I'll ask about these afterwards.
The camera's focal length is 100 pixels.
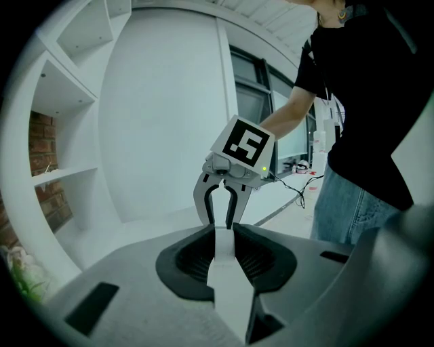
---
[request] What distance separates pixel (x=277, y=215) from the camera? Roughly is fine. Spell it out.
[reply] One thousand three hundred two millimetres
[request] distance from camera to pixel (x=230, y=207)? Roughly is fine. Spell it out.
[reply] One hundred seventy-eight millimetres
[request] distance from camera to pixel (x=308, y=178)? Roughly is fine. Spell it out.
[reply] One thousand eight hundred eight millimetres
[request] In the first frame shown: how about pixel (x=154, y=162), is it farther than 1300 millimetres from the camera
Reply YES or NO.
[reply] NO
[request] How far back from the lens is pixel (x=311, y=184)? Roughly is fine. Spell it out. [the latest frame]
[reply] One thousand six hundred eighty-one millimetres
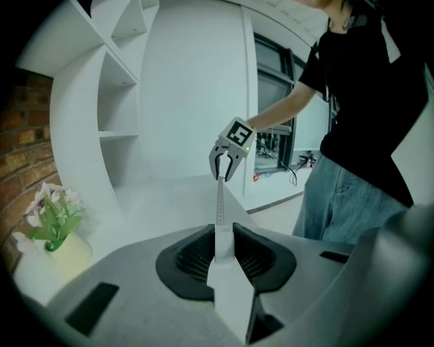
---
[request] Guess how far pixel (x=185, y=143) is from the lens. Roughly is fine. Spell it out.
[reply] Seven hundred forty-six millimetres
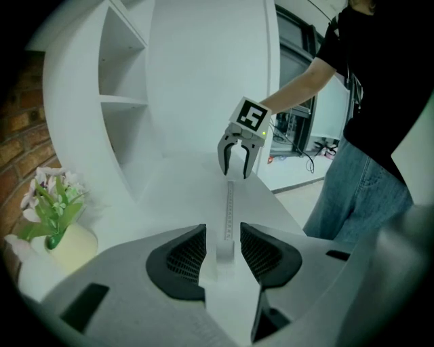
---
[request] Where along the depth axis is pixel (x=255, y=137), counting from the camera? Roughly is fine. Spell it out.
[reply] Two hundred thirty-nine millimetres
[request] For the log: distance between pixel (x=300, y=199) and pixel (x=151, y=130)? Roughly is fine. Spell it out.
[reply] One thousand six hundred seventy-four millimetres
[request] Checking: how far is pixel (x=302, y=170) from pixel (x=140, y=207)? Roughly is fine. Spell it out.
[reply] One thousand eight hundred sixty-four millimetres
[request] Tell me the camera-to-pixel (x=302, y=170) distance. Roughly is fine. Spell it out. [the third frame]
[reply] One thousand three hundred forty-three millimetres
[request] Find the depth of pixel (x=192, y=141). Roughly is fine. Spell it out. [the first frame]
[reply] Six hundred seventy-seven millimetres
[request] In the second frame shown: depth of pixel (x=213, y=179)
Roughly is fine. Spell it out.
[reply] Five hundred eleven millimetres
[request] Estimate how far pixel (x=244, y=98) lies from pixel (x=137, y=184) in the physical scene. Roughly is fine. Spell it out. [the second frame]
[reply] Nine hundred ninety-two millimetres
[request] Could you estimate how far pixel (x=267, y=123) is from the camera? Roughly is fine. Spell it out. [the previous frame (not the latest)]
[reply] Three hundred two millimetres
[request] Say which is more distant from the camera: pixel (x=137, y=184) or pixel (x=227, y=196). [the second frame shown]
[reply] Pixel (x=137, y=184)
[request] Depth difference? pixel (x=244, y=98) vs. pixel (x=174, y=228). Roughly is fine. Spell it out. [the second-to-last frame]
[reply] Five hundred twenty-eight millimetres
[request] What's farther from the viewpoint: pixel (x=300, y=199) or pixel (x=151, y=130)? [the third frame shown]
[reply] Pixel (x=300, y=199)
